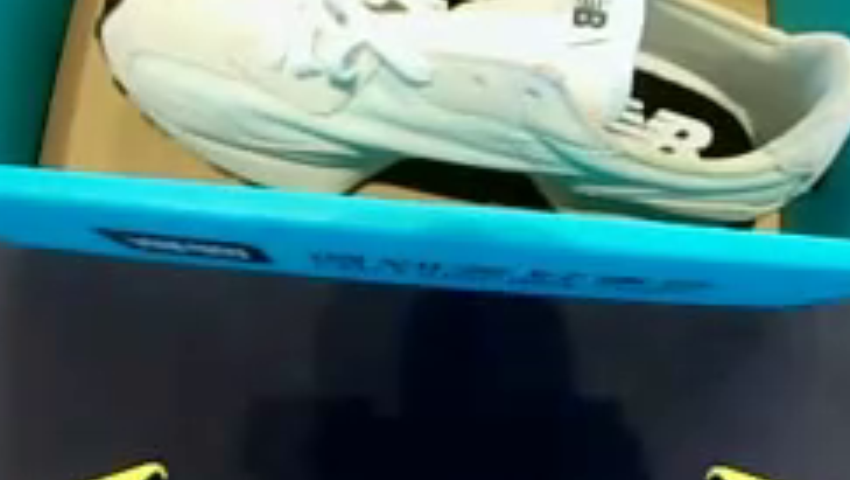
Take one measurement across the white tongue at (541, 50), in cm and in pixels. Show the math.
Physical size ≈ 5.3 cm
Edges: (459, 50), (634, 50)
Size in pixels = 634 − 459 = 175 px
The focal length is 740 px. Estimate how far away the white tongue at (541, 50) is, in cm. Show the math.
Distance from the camera = focal length × physical size / size in pixels = 740 × 5.3 / 175 = 22.4 cm
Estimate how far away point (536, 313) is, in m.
0.319
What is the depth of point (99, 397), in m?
0.294
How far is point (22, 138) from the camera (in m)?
0.285
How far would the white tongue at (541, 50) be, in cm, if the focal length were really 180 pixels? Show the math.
Distance from the camera = focal length × physical size / size in pixels = 180 × 5.3 / 175 = 5.5 cm
